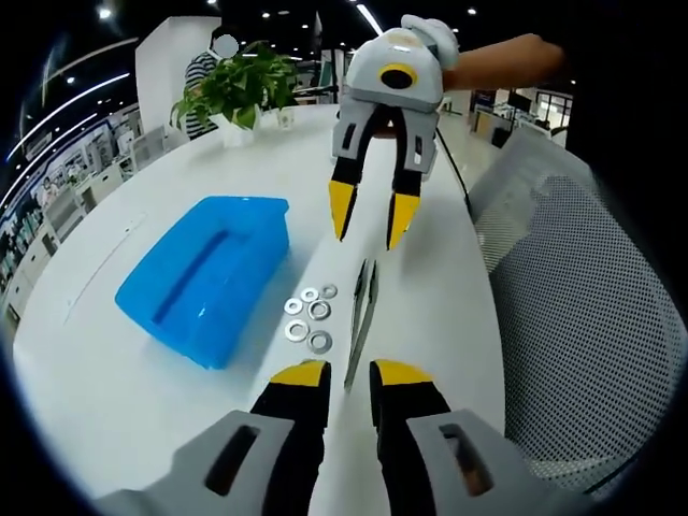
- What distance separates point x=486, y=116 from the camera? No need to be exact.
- 3.53 meters
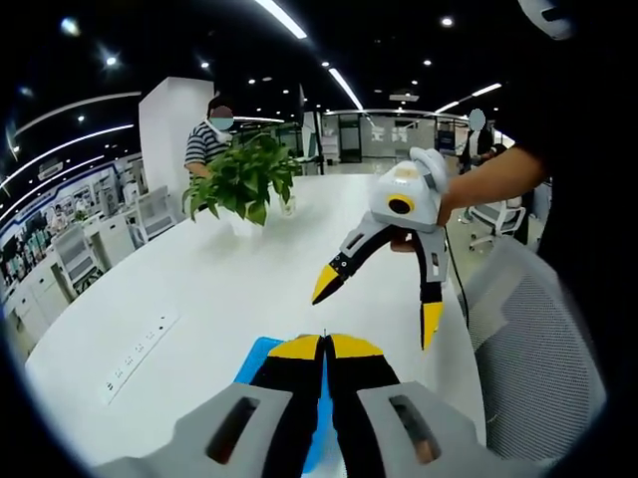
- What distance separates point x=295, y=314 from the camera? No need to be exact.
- 0.38 meters
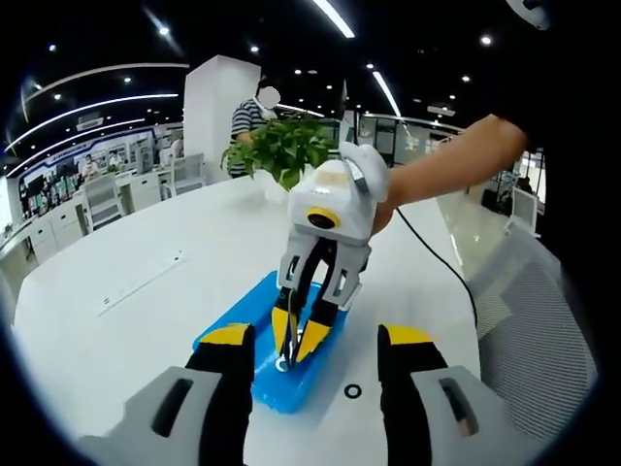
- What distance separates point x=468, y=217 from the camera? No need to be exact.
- 3.07 meters
